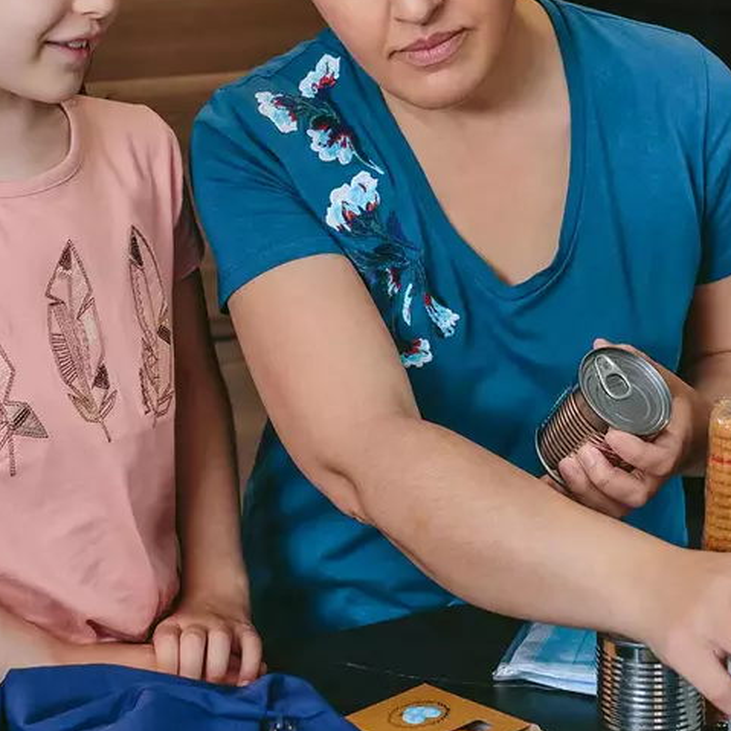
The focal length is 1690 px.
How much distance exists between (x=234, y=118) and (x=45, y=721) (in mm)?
594

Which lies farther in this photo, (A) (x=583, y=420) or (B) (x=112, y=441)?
(B) (x=112, y=441)

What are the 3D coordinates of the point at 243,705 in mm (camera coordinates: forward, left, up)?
(948, 67, -188)

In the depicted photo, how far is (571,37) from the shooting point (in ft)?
4.77

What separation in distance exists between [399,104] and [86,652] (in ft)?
1.68

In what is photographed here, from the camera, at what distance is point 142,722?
0.91 metres

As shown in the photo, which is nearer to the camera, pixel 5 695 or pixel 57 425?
pixel 5 695

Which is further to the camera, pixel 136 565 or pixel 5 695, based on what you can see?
pixel 136 565

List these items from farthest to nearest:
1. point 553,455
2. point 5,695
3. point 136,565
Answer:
1. point 136,565
2. point 553,455
3. point 5,695

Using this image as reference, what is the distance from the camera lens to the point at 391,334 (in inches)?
52.8

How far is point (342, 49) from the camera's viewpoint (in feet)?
4.67

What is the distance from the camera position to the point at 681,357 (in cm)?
152

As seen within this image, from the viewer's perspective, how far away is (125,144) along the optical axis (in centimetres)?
141

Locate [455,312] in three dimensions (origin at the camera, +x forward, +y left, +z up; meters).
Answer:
(1.36, -0.07, 0.04)

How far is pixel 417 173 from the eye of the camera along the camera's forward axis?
138cm

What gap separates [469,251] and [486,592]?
1.16 ft

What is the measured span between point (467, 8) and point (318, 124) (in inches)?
6.9

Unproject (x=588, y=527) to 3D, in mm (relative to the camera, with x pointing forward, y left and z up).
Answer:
(1041, -137, -99)

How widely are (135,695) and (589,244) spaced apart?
0.61 m

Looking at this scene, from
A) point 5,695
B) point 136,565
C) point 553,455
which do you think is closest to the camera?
point 5,695

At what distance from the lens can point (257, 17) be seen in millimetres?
2283

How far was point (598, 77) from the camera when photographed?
1.43 meters

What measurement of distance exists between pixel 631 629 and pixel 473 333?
1.42 ft
